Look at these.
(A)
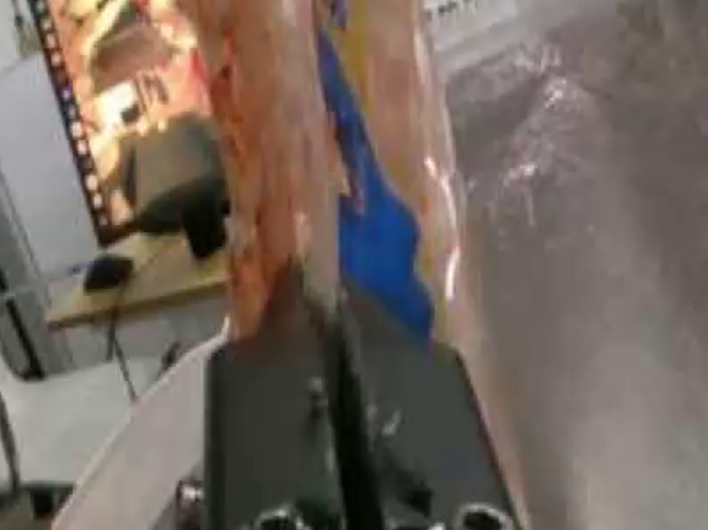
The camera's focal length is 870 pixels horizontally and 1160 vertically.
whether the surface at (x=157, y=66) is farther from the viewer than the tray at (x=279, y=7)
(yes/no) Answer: yes
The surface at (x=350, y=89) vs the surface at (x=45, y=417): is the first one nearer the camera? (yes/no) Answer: yes
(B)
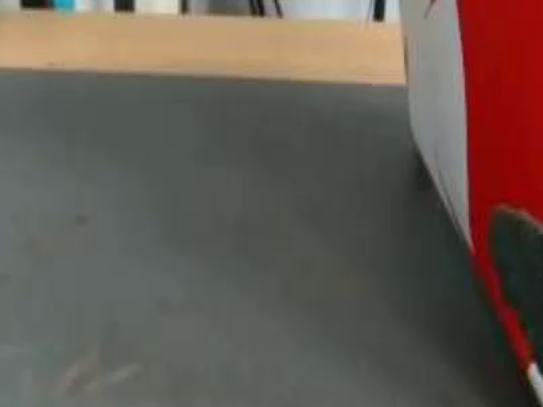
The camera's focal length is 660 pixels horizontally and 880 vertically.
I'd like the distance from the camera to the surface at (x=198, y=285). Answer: 0.30 m
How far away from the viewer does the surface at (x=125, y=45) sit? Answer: 0.65 m
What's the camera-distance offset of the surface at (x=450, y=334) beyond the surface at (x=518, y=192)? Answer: 0.06 m
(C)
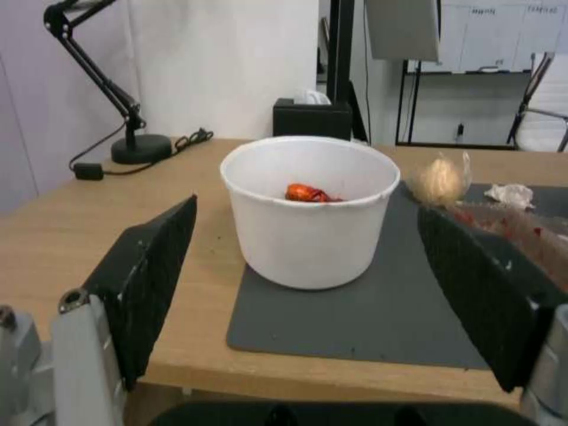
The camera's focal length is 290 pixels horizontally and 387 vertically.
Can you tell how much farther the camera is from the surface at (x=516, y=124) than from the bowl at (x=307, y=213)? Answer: 1.84 m
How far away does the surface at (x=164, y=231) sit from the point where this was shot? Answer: 0.10 m
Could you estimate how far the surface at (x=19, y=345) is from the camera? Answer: 0.07 m
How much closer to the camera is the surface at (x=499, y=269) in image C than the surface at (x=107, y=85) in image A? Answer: 1.25 m
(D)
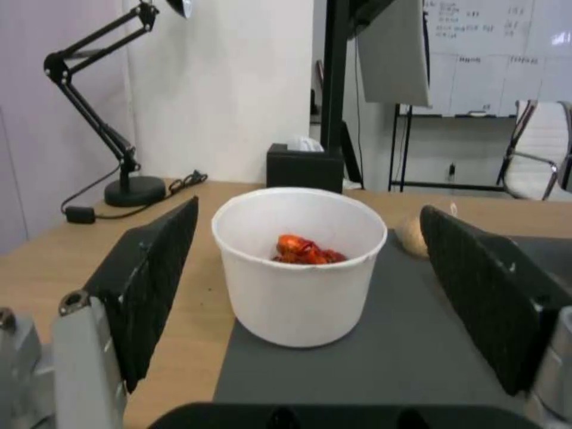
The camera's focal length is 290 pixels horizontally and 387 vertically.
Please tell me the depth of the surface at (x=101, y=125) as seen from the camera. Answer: 0.69 m
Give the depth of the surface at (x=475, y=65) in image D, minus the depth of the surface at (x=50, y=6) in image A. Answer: 1.26 m
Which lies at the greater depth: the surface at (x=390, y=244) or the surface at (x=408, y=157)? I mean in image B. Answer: the surface at (x=408, y=157)
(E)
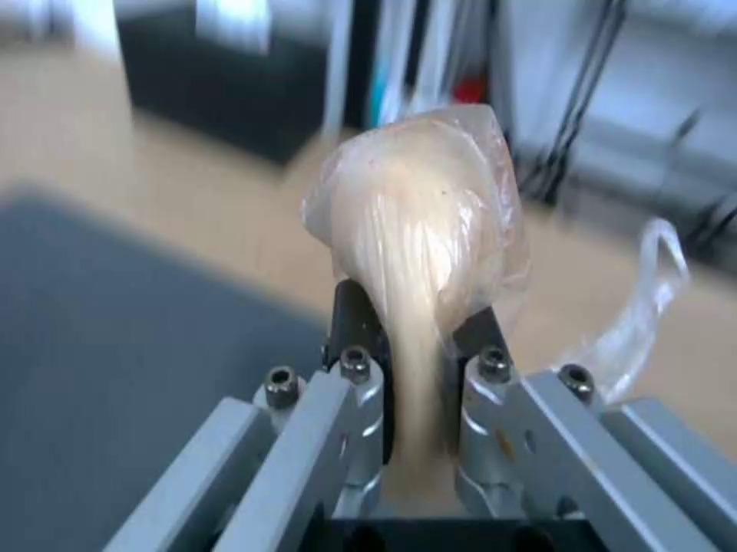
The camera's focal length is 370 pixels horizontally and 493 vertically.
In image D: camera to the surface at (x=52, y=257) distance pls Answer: 0.49 m
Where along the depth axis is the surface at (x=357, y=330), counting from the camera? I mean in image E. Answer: 0.10 m
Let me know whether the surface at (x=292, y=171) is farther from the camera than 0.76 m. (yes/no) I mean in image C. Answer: no
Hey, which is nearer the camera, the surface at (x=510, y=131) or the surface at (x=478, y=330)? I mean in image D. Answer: the surface at (x=478, y=330)
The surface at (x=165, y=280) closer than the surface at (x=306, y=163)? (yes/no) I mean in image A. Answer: no
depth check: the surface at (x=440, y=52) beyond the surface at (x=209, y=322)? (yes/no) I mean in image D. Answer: yes
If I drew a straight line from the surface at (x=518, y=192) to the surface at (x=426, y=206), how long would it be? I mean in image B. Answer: 0.16 m
